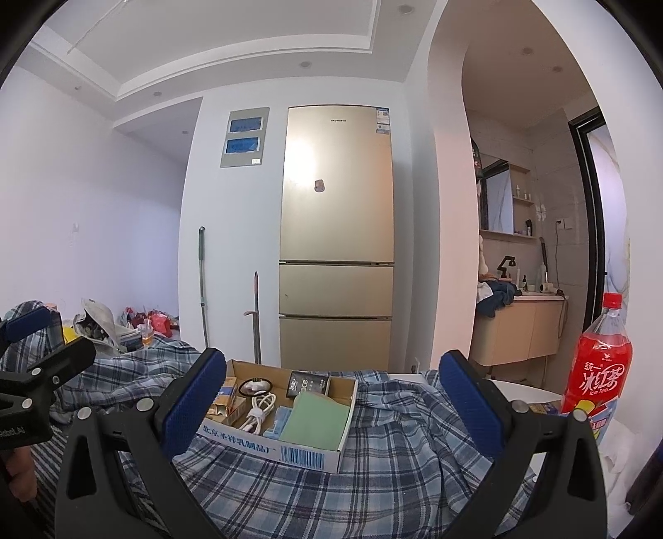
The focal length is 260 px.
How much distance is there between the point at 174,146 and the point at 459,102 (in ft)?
10.586

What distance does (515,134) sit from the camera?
1508 mm

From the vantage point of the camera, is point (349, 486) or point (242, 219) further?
point (242, 219)

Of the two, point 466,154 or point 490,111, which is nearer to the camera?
point 466,154

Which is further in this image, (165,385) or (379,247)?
(379,247)

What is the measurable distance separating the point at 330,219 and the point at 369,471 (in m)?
1.019

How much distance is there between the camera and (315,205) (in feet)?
3.682

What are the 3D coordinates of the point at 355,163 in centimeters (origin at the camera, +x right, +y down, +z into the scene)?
(11.8, -53.0, 110.7)

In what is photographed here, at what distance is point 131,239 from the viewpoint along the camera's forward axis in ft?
7.742

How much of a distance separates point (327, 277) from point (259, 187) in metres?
0.924

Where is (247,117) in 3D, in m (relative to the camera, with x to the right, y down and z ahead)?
(-0.633, -1.216, 1.598)

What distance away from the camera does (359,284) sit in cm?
113.4

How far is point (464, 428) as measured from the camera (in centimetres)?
23.6

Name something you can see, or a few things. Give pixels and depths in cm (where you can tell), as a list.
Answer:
- blue plaid cloth (394, 464): 23.2 cm
- shallow cardboard box (298, 451): 22.5 cm
- red ice tea bottle (597, 373)

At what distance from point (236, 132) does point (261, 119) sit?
0.696 feet

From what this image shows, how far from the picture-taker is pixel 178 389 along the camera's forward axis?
72 millimetres

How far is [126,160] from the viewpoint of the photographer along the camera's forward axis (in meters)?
2.041

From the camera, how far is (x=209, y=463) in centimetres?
20.9
